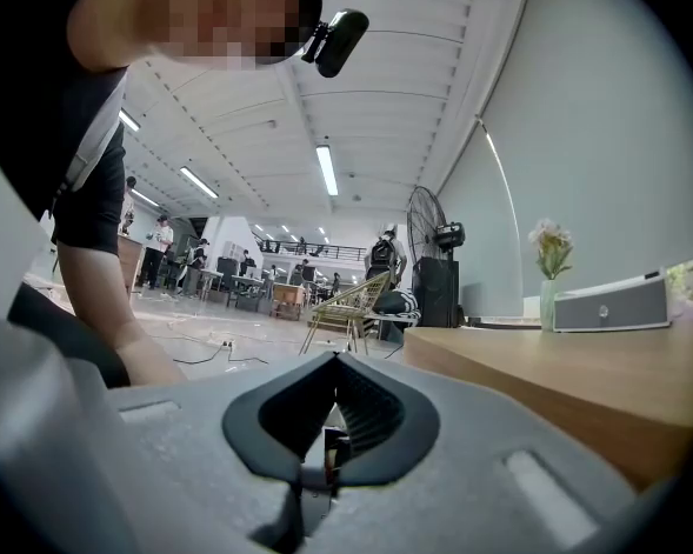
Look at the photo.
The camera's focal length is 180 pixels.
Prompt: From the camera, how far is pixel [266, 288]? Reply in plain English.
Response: 335 centimeters from the camera.

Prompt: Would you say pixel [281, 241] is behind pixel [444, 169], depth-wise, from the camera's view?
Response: yep

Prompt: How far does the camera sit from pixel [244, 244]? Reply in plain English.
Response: It's about 348 centimeters away.

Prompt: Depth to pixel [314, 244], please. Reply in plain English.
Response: Close to 418 centimeters.

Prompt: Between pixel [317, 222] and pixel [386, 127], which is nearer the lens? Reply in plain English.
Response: Pixel [386, 127] is in front.

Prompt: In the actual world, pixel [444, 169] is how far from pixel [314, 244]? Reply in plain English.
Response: ~309 centimeters

